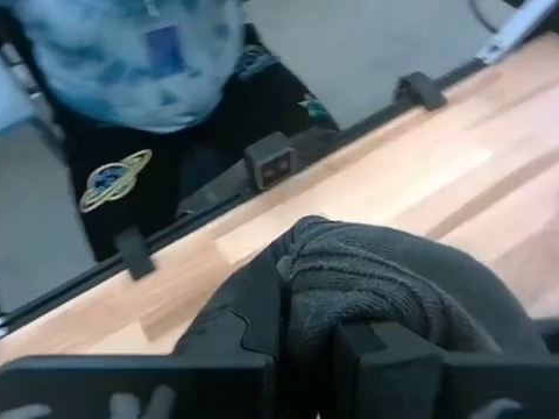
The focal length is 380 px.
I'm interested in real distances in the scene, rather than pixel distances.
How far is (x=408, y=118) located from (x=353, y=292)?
1.352ft

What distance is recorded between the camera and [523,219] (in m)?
0.388

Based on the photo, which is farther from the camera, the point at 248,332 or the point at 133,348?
the point at 133,348

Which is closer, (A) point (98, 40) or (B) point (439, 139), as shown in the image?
(B) point (439, 139)

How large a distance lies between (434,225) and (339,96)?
49.82 inches

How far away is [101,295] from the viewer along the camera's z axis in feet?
1.185

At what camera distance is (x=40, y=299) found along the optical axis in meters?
0.360

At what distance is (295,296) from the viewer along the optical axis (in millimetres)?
88

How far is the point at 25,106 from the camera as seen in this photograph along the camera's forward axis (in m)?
0.668

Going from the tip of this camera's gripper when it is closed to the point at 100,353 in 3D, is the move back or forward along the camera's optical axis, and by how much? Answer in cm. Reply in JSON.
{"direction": "forward", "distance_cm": 22.6}

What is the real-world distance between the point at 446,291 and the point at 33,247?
1522 mm

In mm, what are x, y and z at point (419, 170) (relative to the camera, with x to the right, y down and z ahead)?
(150, -42, 418)

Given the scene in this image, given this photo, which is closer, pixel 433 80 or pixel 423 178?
pixel 423 178

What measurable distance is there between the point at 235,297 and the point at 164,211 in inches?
27.87

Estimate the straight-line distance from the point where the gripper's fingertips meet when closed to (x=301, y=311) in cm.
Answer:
2.9

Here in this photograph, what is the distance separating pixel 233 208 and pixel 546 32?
1.524 feet

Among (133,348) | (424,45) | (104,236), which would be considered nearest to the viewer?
(133,348)

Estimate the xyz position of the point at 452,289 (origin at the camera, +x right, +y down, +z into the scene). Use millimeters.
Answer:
(43, 20, 97)

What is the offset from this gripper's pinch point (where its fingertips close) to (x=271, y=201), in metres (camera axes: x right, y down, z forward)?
(-0.012, -0.027, 0.296)

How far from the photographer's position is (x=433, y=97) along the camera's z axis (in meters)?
0.457

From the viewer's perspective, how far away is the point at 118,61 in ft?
1.984

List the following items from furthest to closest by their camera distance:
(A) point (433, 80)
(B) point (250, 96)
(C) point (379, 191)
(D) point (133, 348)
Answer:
(B) point (250, 96) → (A) point (433, 80) → (C) point (379, 191) → (D) point (133, 348)

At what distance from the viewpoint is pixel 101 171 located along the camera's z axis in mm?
726

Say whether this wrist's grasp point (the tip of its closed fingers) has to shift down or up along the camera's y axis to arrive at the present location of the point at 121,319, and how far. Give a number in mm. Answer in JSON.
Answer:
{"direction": "down", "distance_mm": 86}

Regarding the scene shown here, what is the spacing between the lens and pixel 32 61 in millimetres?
745

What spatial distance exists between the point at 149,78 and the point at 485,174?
53.2cm

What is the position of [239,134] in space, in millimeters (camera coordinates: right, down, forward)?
(-87, -161, 810)
